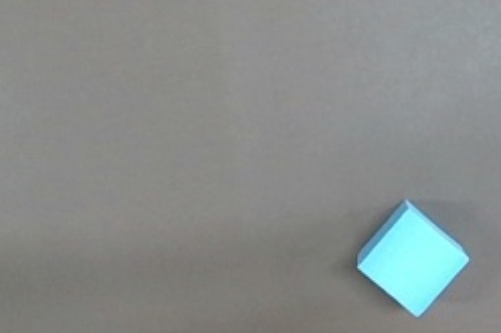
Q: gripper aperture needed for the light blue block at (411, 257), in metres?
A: 0.066 metres
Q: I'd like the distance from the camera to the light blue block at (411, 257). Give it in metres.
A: 0.583 metres
